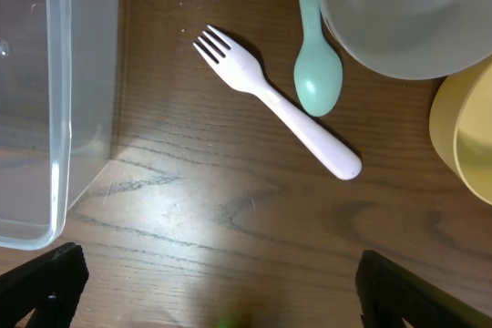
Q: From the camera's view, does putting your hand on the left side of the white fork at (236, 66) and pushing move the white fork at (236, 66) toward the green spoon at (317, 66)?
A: yes
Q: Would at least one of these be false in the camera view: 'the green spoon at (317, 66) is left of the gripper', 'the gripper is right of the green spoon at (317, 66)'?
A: yes
